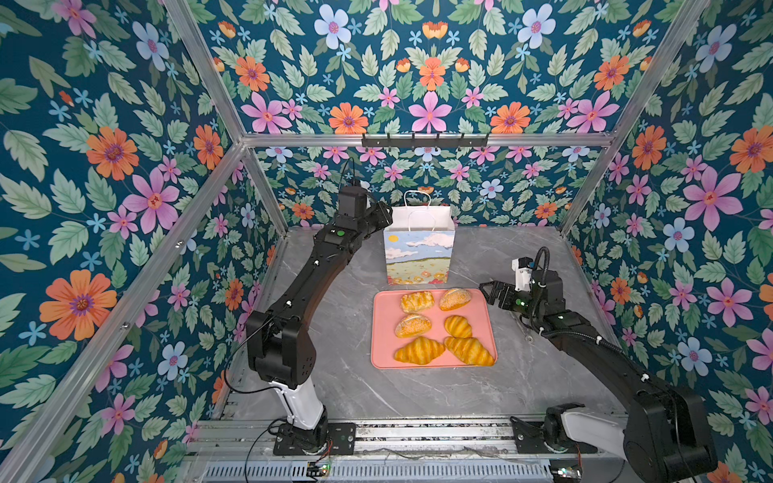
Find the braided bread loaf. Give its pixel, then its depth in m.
(411, 302), 0.963 m
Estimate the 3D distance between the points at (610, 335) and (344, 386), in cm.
87.9
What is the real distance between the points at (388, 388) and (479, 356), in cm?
27.8
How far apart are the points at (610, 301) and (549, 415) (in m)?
0.523
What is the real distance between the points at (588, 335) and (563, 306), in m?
0.118
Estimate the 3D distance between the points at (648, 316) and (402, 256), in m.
0.742
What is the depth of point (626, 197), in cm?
92.7
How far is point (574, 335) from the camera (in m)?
0.573
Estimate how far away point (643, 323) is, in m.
0.870
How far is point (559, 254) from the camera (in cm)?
115.2
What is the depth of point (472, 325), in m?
0.949
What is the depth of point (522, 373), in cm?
86.4
